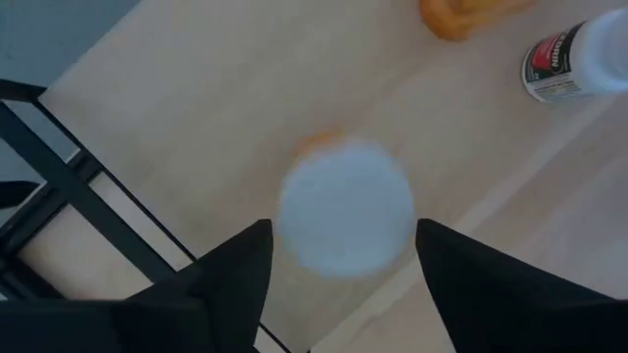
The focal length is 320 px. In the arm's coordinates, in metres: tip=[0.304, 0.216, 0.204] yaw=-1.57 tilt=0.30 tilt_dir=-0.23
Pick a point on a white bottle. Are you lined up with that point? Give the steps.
White bottle: pixel (579, 59)
Spot straight below the gripper: (346, 234)
Offset right in the image ≈ 0.106 m
Offset up in the image ≈ 0.069 m
Image right, in the arm's axes = (cos(yaw), sin(yaw)) = (cos(-1.57), sin(-1.57)) = (0.001, -1.000)
Image up, in the arm's axes = (-sin(yaw), cos(yaw)) = (1.000, 0.001)
Move = offset right · image right + offset up · image up = 0.106 · (0.001, -1.000) + 0.069 · (1.000, 0.001) = (0.069, -0.106) m
Target = tip + move = (0.304, 0.216) + (0.069, -0.106) = (0.373, 0.110) m
Distance to move = √(0.069² + (-0.106)²) = 0.126 m
Lined up (within 0.02 m)? 0.126 ≥ 0.02, so no
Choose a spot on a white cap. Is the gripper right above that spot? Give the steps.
White cap: pixel (342, 221)
Spot straight below the gripper: (346, 234)
Offset right in the image ≈ -0.004 m
Offset up in the image ≈ 0.009 m
Image right, in the arm's axes = (cos(yaw), sin(yaw)) = (cos(-1.57), sin(-1.57)) = (0.001, -1.000)
Image up, in the arm's axes = (-sin(yaw), cos(yaw)) = (1.000, 0.001)
Move = offset right · image right + offset up · image up = -0.004 · (0.001, -1.000) + 0.009 · (1.000, 0.001) = (0.009, 0.004) m
Target = tip + move = (0.304, 0.216) + (0.009, 0.004) = (0.313, 0.220) m
Distance to move = √(0.009² + 0.004²) = 0.010 m
Lined up (within 0.02 m)? 0.010 < 0.02, so yes
